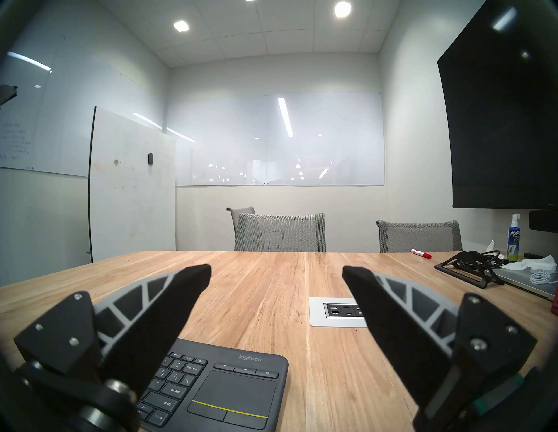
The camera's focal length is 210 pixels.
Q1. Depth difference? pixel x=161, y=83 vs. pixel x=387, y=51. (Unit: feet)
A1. 1.8 feet behind.

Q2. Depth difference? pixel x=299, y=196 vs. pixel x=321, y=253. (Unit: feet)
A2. 5.6 feet behind.

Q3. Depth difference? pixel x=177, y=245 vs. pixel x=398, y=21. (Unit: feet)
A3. 3.8 feet behind.

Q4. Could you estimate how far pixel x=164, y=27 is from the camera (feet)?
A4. The depth is 6.6 feet.

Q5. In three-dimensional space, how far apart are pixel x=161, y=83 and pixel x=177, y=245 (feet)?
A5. 7.5 feet

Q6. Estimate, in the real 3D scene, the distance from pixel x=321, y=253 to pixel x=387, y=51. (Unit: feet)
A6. ~8.6 feet

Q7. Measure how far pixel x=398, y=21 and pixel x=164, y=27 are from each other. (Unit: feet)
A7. roughly 8.4 feet

